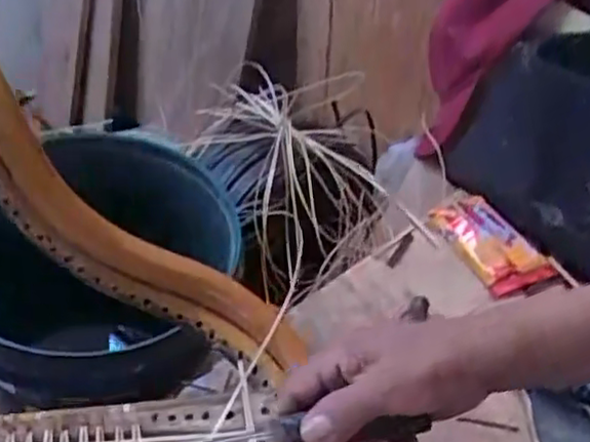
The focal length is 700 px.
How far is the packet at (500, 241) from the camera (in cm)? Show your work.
Edges: (448, 200), (528, 289)
True size ~ 11.9 cm
Apparent size = sqrt((528 - 448)**2 + (289 - 200)**2) = 120 px
Depth = focal length * true size / apparent size = 700 * 11.9 / 120 = 69.4 cm
